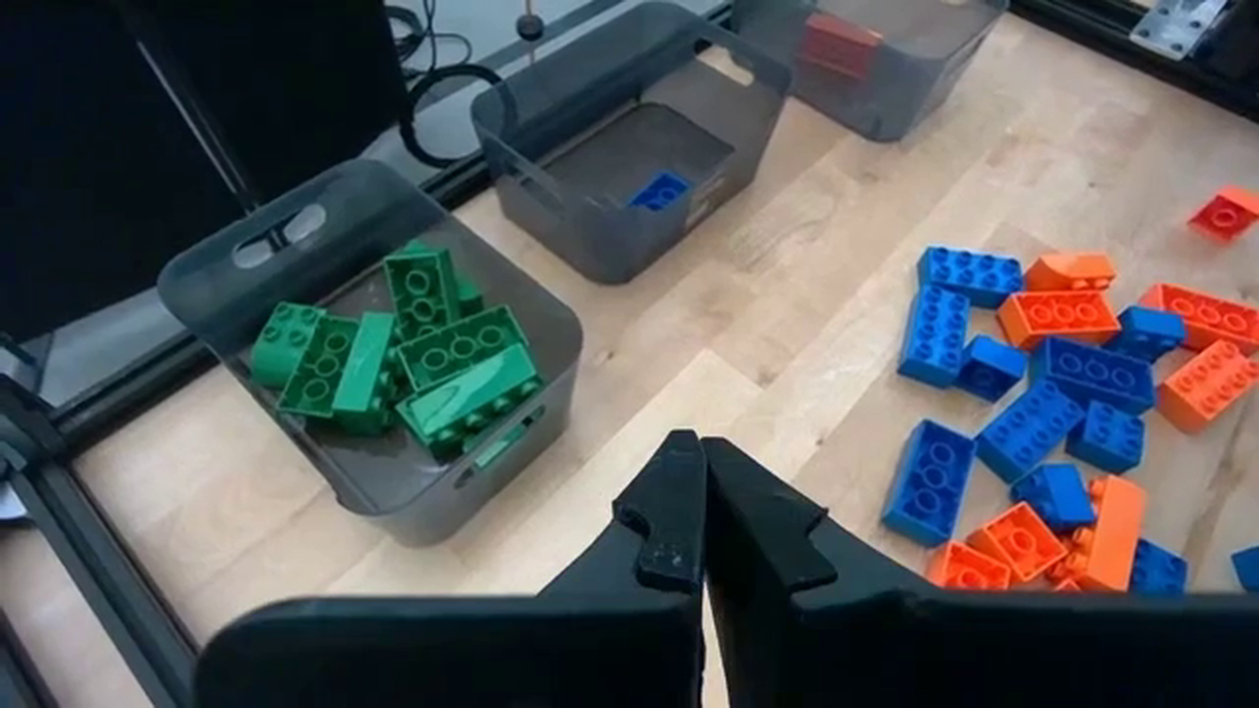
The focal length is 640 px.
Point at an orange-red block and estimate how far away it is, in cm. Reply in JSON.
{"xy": [1216, 317], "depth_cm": 41.8}
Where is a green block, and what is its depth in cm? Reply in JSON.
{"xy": [447, 413], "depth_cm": 31.4}
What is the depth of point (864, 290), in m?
0.44
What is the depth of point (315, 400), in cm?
35.0
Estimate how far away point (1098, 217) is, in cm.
49.8
